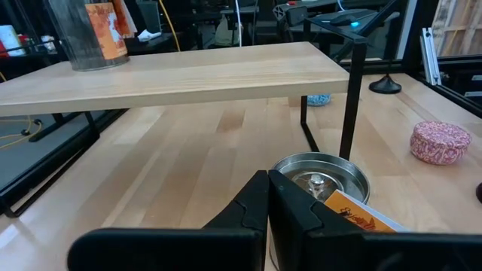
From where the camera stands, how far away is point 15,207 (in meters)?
0.320

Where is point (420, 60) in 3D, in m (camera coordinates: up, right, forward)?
(0.216, 0.487, 0.661)

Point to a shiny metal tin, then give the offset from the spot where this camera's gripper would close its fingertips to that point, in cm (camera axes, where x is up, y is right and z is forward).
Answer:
(320,177), offset (-1.4, 5.5, 9.6)

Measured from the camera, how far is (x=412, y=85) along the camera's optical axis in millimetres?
613

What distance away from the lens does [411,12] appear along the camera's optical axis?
628 millimetres

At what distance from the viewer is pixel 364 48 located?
198 millimetres

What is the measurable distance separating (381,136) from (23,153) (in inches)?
24.13

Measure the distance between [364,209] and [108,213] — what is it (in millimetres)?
292

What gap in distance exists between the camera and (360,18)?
3.875 feet

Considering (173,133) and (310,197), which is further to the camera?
(173,133)

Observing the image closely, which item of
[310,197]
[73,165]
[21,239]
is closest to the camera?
[310,197]

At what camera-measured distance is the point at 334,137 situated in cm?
41.8

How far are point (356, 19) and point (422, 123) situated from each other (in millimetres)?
983

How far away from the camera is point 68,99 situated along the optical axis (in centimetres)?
23.0

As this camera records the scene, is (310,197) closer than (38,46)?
Yes

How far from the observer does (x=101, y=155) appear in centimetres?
42.4

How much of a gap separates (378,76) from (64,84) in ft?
2.363

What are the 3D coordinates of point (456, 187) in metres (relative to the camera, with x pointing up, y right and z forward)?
(-0.061, 0.264, 0.298)
